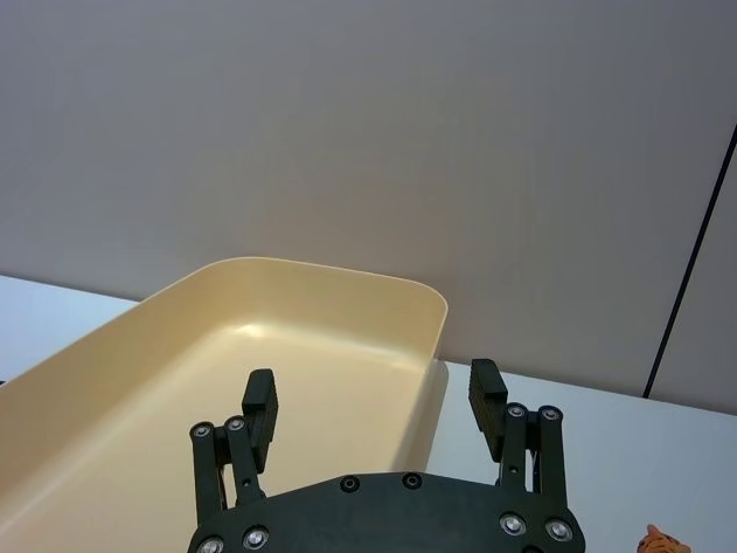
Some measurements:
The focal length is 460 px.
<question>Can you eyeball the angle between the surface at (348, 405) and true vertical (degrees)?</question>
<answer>88</answer>
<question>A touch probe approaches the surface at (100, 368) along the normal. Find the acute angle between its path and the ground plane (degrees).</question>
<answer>13</answer>
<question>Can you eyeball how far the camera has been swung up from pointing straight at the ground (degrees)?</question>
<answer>61</answer>
